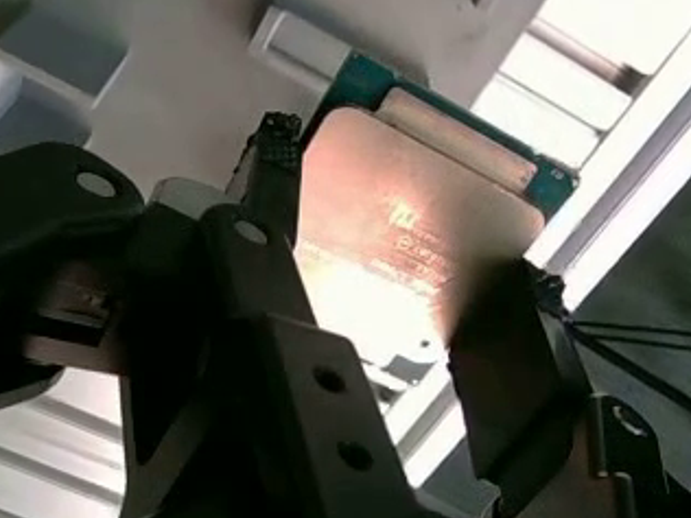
Compute the depth of pixel <121, 348> in camera coordinates. Answer in centimetres. Just the number.
10.6
Depth to pixel <385, 237>, please. Answer in centimetres. Just the number.
14.8
Can you see whether pixel <318, 304> or pixel <659, 245> is farther from the camera?
pixel <659, 245>
From where this photo was taken, how far away is pixel <375, 36>? Answer in centimetres. Just the number.
28.0
